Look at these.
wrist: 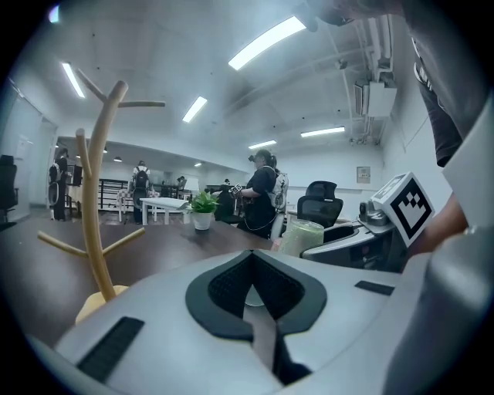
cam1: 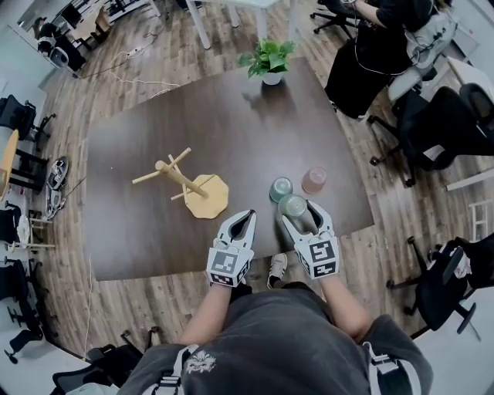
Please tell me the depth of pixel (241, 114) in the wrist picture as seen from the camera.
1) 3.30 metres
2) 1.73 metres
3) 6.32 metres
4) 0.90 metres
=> 1)
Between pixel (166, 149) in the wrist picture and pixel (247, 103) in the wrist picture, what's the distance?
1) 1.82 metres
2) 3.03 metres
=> 2)
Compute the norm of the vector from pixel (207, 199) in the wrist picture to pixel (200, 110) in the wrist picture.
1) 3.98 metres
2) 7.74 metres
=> 1)
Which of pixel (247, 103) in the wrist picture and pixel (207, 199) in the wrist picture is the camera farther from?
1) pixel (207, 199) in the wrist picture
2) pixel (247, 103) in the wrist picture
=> 2)
